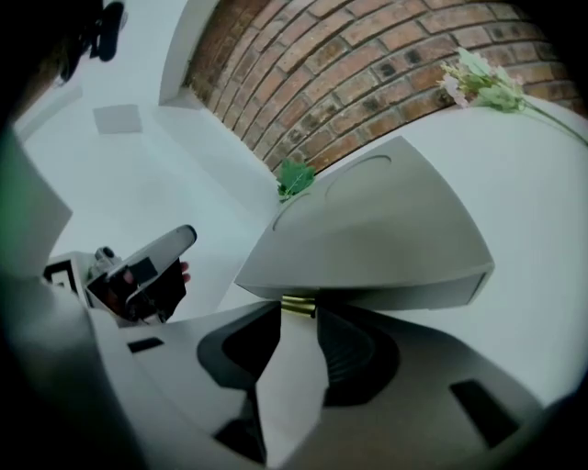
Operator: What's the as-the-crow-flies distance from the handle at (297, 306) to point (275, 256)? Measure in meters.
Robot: 0.06
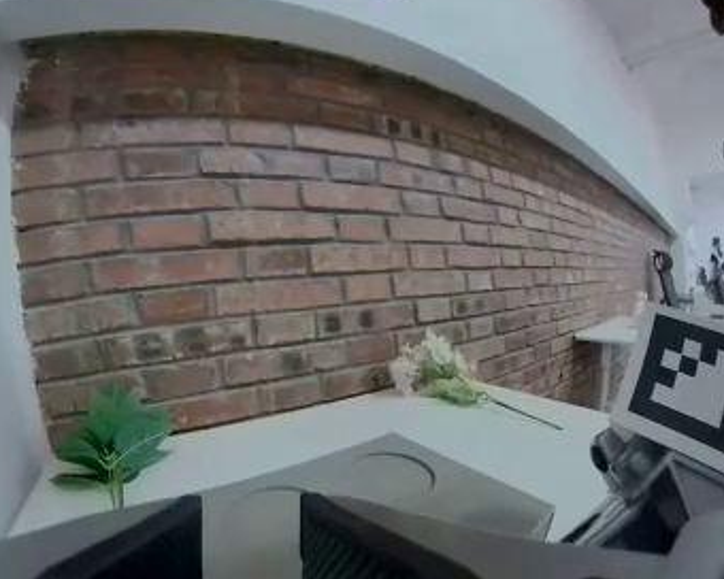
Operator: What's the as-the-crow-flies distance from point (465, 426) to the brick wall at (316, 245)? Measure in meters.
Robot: 0.39
